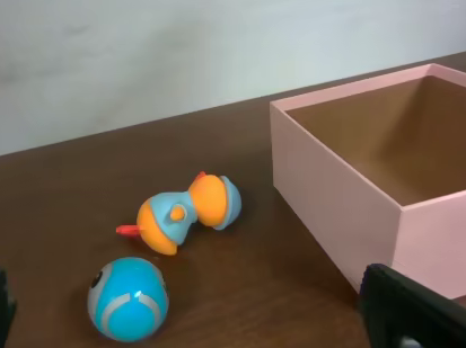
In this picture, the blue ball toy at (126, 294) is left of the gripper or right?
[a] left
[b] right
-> a
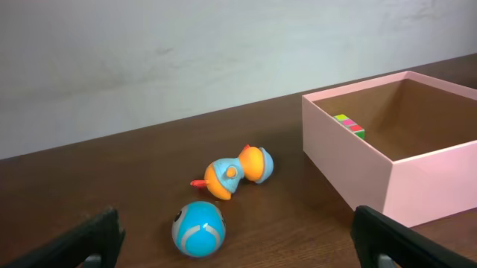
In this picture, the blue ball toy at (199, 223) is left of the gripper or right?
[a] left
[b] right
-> a
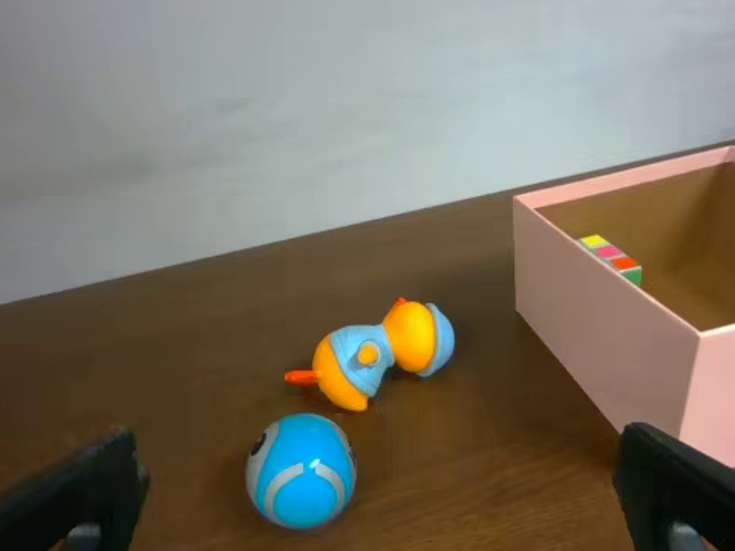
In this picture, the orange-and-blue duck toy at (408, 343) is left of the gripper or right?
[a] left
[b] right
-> b
